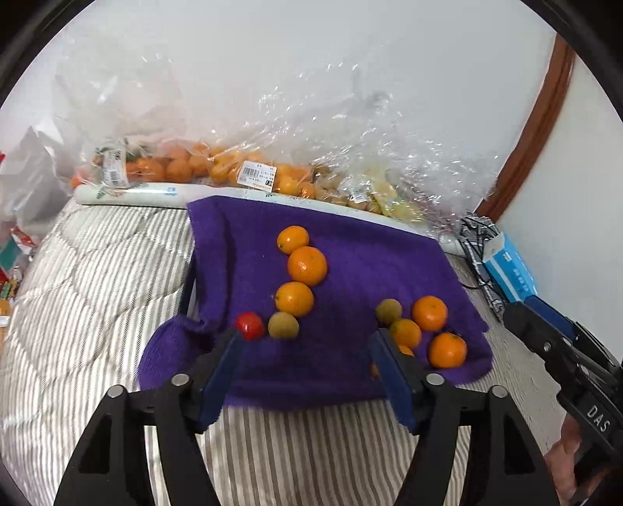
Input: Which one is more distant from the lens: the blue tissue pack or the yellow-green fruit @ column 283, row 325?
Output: the blue tissue pack
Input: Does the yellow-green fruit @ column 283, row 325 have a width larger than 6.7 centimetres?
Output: no
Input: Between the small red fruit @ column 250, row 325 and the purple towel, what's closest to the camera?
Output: the small red fruit
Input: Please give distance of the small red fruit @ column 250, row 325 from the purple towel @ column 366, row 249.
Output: around 19.7 centimetres
